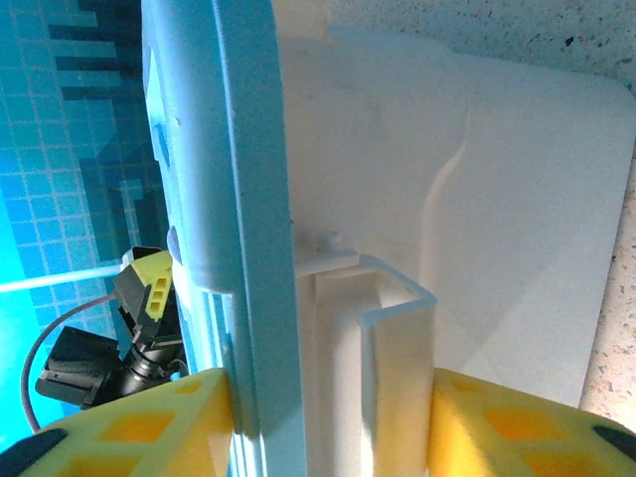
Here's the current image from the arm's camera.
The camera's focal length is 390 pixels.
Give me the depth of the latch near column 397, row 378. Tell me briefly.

Depth: 0.079 m.

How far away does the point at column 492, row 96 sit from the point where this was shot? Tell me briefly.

Depth: 0.128 m.

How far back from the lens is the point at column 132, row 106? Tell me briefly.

Approximately 0.631 m.

